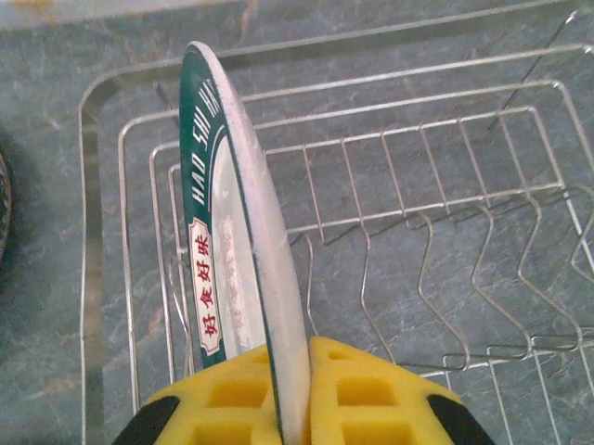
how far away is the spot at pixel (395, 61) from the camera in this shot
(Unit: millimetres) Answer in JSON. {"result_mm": 313}
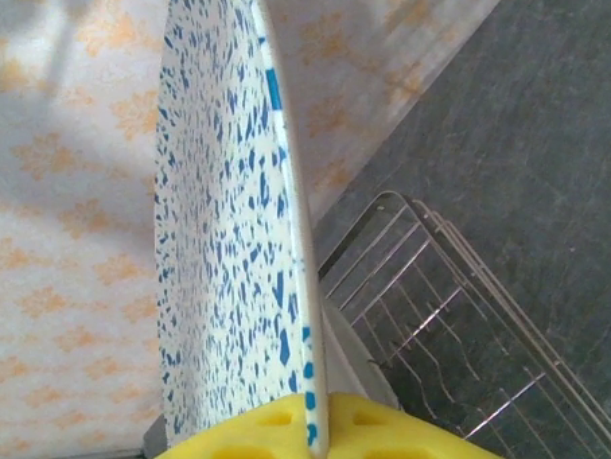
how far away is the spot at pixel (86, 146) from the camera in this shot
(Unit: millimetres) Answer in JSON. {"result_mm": 500}
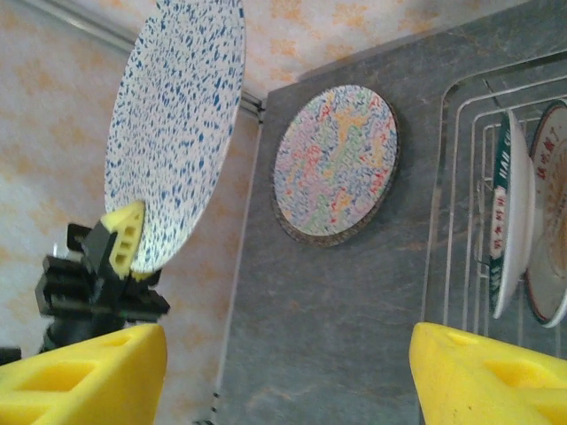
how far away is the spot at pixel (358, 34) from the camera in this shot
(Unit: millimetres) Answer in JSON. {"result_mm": 529}
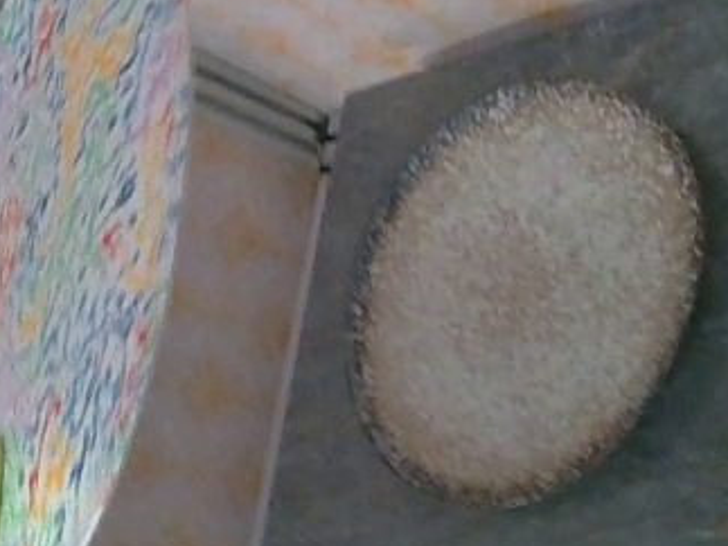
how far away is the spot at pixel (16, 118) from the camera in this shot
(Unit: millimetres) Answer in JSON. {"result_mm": 348}
